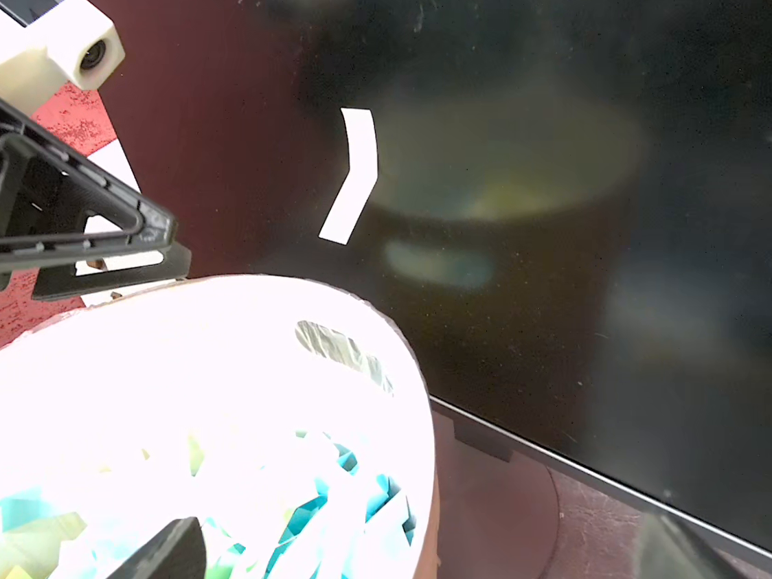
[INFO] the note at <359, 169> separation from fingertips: 21 cm.
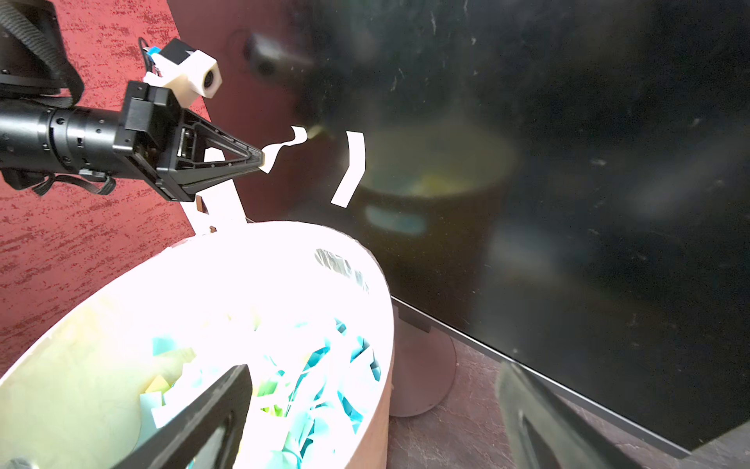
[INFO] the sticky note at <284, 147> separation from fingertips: 30 cm.
